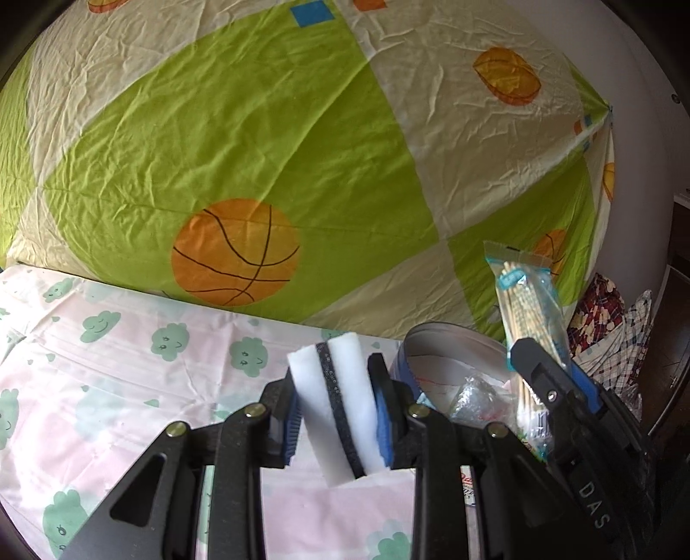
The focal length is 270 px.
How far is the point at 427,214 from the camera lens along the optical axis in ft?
0.990

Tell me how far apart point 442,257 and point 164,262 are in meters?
0.366

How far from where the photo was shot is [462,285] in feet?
1.310

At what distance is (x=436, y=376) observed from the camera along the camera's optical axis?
33.8 centimetres

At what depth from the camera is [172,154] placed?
0.197 m

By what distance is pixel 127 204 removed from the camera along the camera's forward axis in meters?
0.207

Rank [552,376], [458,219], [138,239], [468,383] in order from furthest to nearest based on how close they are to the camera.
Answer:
[458,219] > [138,239] > [468,383] > [552,376]

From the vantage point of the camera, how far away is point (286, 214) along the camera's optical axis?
10.26 inches

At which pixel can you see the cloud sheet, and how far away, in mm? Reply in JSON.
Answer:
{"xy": [130, 388], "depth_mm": 168}

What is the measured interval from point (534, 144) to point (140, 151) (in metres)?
0.532

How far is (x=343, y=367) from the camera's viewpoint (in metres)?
0.094

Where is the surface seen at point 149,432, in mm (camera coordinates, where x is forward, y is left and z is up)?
(144, 144, -106)

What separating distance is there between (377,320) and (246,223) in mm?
237

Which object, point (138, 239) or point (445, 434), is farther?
point (138, 239)

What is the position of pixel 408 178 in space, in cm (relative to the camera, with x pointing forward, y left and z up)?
(26.9, -8.0, 13.1)

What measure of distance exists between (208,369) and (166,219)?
0.163 metres

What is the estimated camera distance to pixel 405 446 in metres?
0.070

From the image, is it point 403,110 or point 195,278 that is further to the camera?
point 195,278

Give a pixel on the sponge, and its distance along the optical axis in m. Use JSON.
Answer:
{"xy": [332, 401], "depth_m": 0.092}
